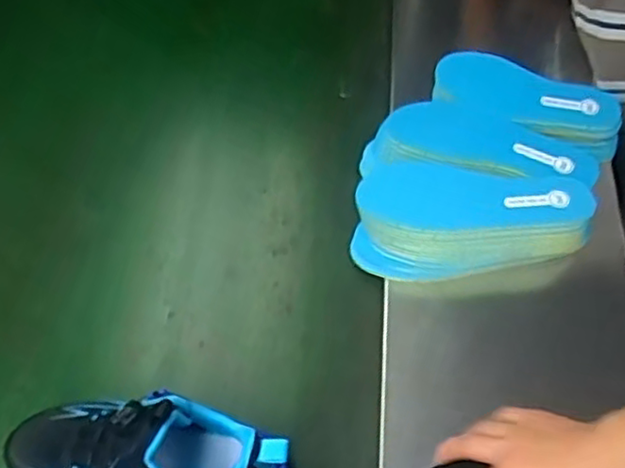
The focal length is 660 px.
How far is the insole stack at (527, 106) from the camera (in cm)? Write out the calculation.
Edges: (435, 66), (619, 133)
Real size ≈ 20.2 cm
Size in the image = √((619 - 435)² + (133 - 66)²) = 196 px
Distance = focal length × real size / size in the image = 660 × 20.2 / 196 = 68.0 cm
